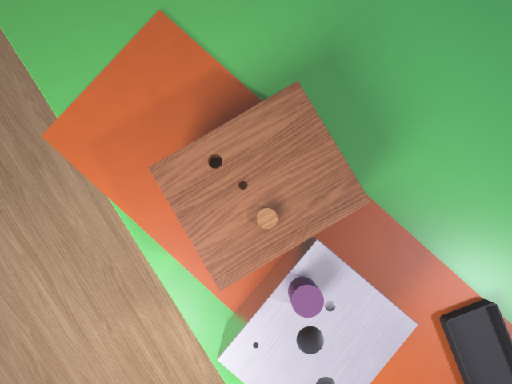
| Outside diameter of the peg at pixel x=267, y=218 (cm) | 2 |
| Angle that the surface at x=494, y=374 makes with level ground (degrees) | 0 |
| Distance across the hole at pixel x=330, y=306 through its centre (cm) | 1 |
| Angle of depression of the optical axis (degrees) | 88 |
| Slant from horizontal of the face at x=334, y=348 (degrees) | 0 |
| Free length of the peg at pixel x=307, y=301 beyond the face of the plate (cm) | 2 |
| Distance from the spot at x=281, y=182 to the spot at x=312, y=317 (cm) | 13 |
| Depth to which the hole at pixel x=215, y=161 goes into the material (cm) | 2 |
